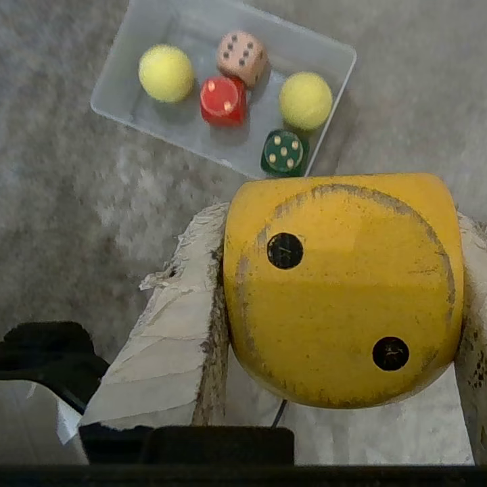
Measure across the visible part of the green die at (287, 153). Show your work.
True size ≈ 5.4 cm
Edge pixels: (263, 149), (308, 158)
Size in the image = sqrt((308 - 263)^2 + (158 - 149)^2) = 46 px
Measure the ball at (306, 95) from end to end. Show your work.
True size ≈ 6.5 cm
Edge pixels: (306, 72), (306, 130)
Size in the image = 130 - 72 = 58 px
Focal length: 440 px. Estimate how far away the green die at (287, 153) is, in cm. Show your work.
Distance from the camera = focal length * true size / size in the image = 440 * 5.4 / 46 = 51.7 cm
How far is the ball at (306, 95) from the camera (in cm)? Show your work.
Distance from the camera = focal length * true size / size in the image = 440 * 6.5 / 58 = 49.3 cm
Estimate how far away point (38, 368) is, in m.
0.336
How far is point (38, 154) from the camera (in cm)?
57.6
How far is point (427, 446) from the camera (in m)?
0.557
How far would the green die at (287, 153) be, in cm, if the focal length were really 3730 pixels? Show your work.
Distance from the camera = focal length * true size / size in the image = 3730 * 5.4 / 46 = 437.9 cm
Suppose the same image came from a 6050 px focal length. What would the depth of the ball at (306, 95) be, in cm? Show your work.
Distance from the camera = focal length * true size / size in the image = 6050 * 6.5 / 58 = 678.0 cm
